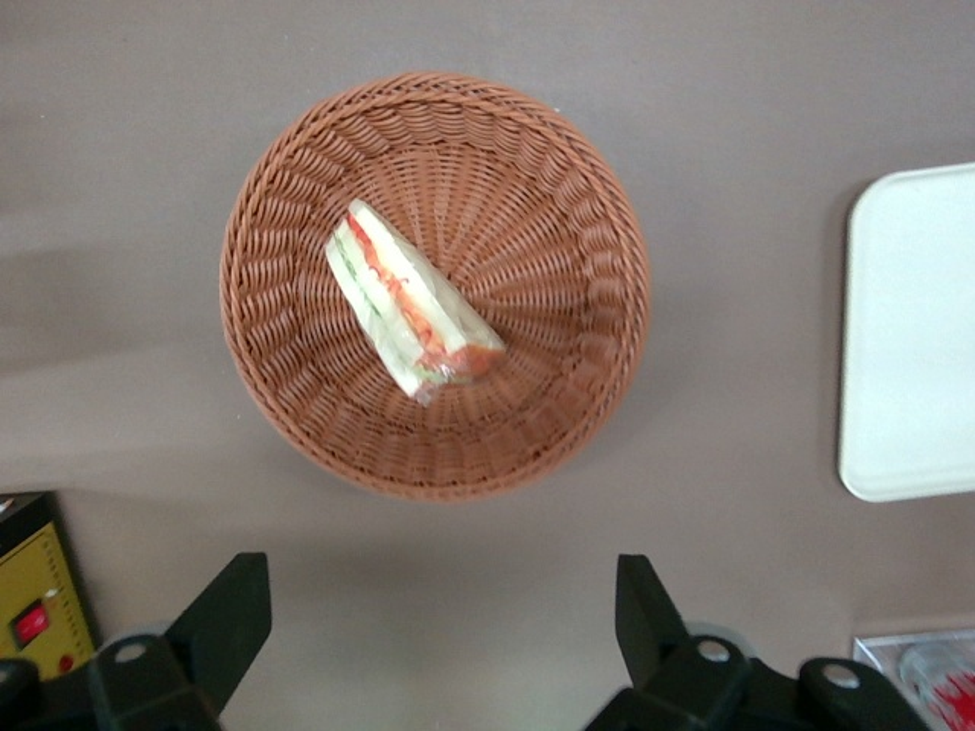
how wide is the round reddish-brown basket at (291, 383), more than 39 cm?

no

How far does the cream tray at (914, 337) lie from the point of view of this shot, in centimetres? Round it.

47 cm

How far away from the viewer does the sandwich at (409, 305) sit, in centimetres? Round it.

35 cm

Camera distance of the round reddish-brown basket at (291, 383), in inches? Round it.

17 in

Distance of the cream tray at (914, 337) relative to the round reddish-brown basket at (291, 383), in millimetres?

486 mm

